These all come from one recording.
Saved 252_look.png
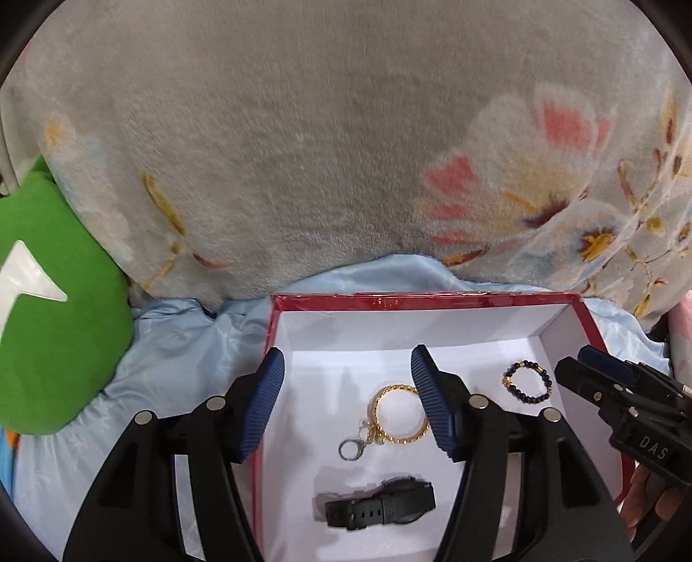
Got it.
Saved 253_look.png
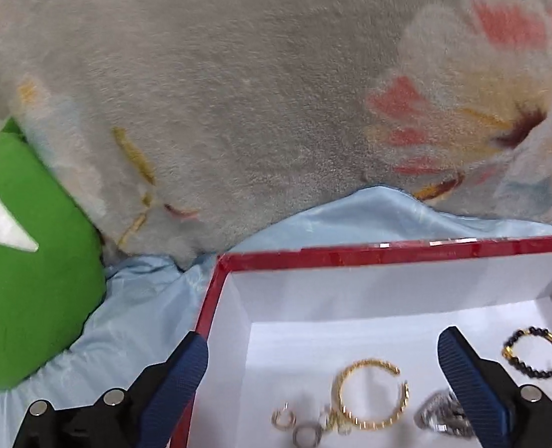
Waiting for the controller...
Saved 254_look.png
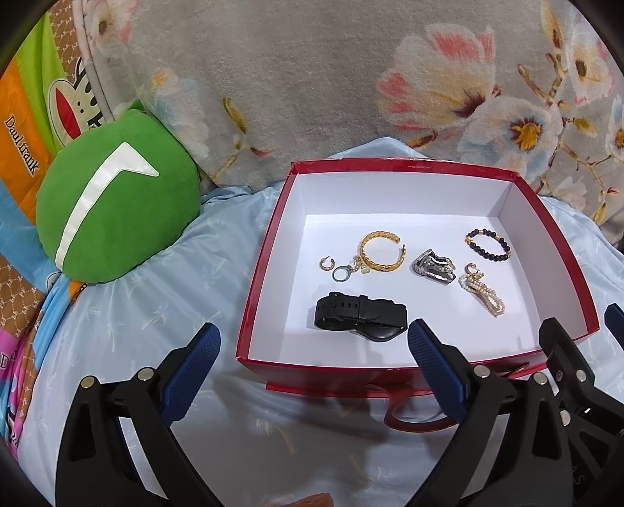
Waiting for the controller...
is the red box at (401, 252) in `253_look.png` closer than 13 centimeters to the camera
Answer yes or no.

no

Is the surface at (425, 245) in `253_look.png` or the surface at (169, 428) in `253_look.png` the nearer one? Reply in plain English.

Of the surface at (425, 245) in `253_look.png` and the surface at (169, 428) in `253_look.png`, the lower depth value goes to the surface at (169, 428) in `253_look.png`.

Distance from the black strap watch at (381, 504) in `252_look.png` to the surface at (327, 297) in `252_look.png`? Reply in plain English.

A straight line from the surface at (327, 297) in `252_look.png` to the black strap watch at (381, 504) in `252_look.png` would be 17.3 centimeters long.

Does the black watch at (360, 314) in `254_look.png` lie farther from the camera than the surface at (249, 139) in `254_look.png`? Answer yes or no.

no

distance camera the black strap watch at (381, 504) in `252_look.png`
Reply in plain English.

The camera sees the black strap watch at (381, 504) in `252_look.png` at a depth of 14.9 centimeters.

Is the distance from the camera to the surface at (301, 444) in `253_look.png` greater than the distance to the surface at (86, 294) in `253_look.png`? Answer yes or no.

no

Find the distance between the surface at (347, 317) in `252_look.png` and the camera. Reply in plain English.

The surface at (347, 317) in `252_look.png` sits 22.4 centimeters from the camera.

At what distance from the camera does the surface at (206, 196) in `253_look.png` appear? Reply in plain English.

Seen from the camera, the surface at (206, 196) in `253_look.png` lies at a depth of 30.4 centimeters.

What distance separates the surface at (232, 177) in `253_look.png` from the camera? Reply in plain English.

The surface at (232, 177) in `253_look.png` appears at a camera distance of 28.9 centimeters.

